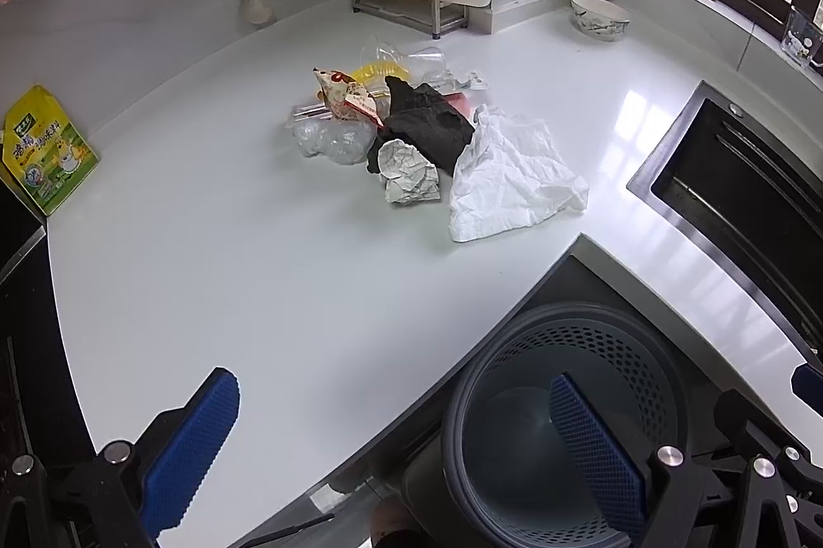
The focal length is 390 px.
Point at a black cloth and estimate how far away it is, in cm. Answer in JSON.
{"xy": [424, 120], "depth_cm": 35.2}
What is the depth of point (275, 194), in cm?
38.1
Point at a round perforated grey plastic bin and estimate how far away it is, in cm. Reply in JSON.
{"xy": [515, 482], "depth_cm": 47.8}
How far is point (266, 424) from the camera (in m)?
0.261
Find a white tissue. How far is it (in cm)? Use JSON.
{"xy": [512, 180], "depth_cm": 36.2}
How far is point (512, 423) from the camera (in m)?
0.533
